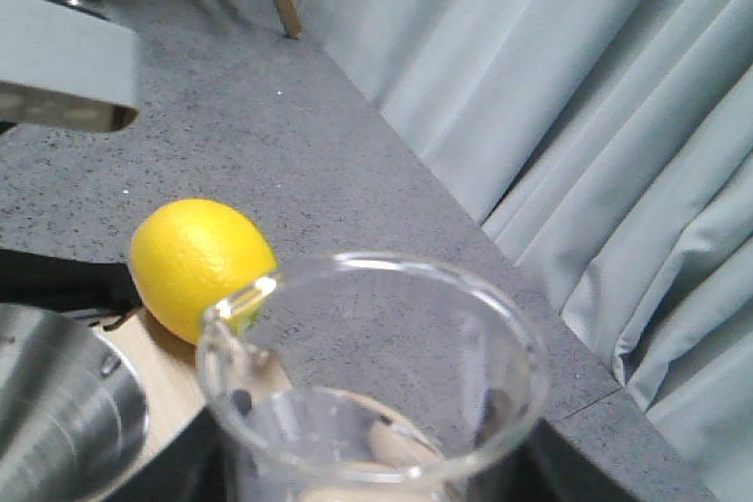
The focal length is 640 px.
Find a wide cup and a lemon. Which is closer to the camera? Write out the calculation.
Wide cup: at (375, 381), depth ≈ 12.9 cm
Lemon: at (196, 251), depth ≈ 29.7 cm
Depths: 12.9 < 29.7
Closer: wide cup
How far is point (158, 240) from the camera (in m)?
0.302
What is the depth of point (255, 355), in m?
0.115
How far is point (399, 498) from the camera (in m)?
0.084
